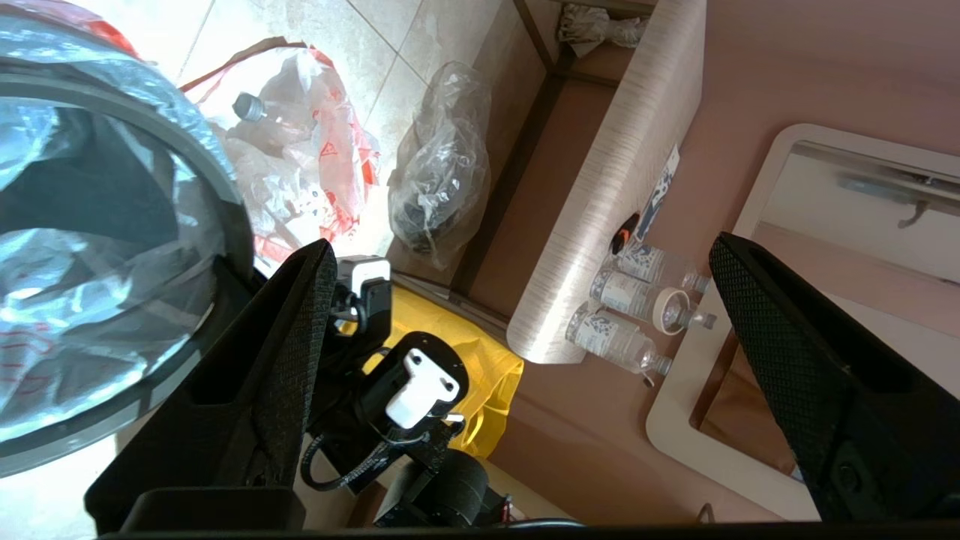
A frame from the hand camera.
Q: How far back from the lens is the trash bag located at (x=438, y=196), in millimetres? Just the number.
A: 853
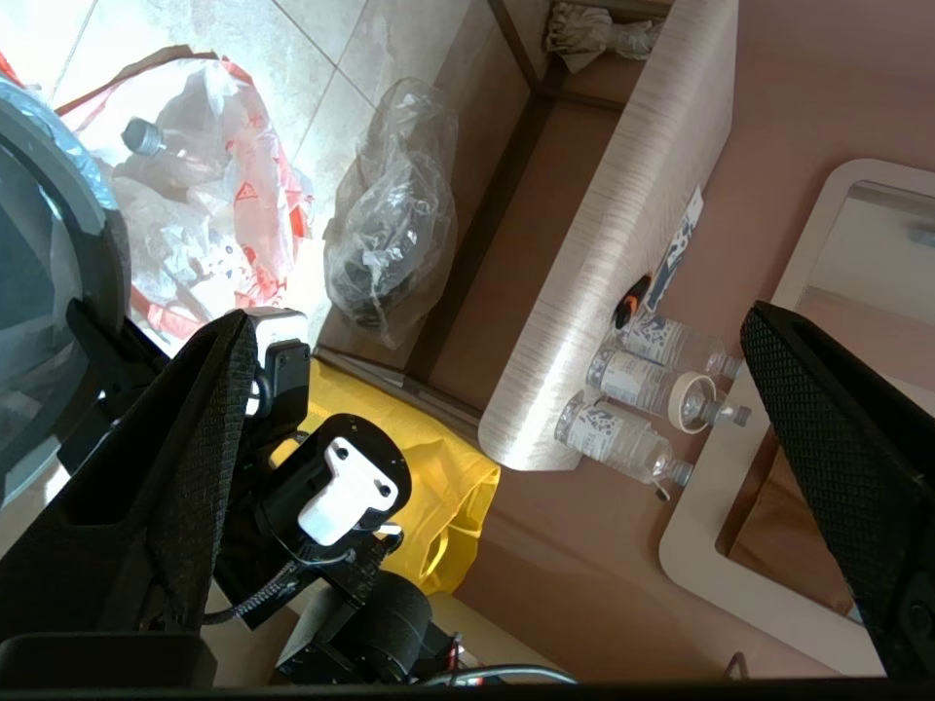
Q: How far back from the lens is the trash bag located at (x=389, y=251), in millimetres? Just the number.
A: 851
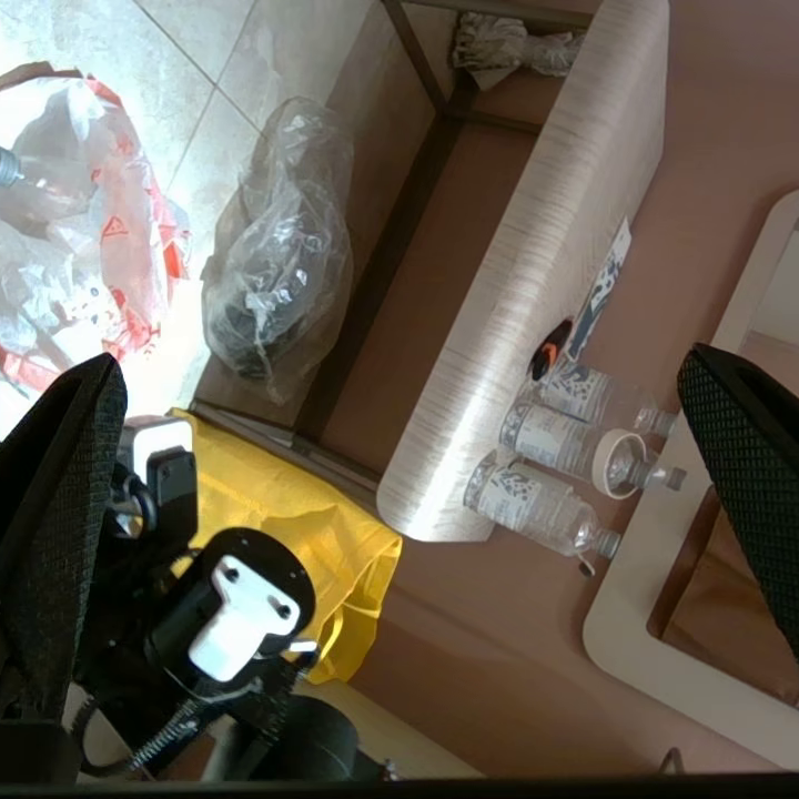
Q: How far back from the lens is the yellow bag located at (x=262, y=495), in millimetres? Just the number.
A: 866
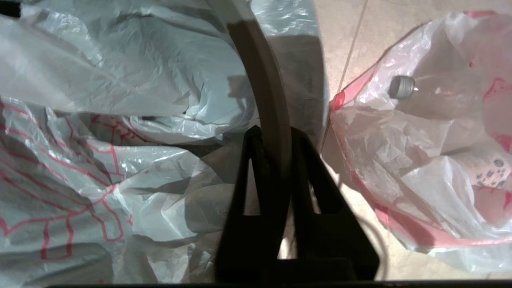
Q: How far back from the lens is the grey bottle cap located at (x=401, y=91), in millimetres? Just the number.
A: 303
